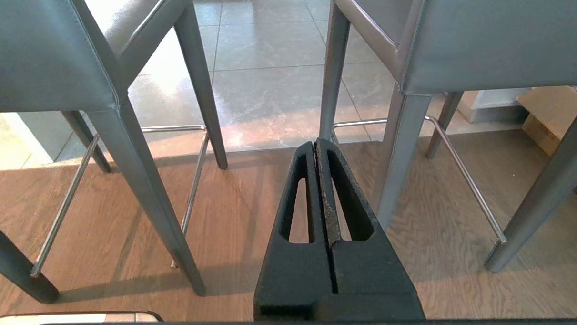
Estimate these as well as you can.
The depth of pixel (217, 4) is 208.8 centimeters.
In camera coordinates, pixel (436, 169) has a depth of 99.0 centimeters.
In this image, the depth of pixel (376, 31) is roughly 44.1 centimeters.
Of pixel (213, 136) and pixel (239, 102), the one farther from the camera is pixel (239, 102).
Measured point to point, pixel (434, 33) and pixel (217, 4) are 209.6 centimeters apart.
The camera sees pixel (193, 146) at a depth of 108.6 centimeters.
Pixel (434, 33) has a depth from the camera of 32.5 centimeters.
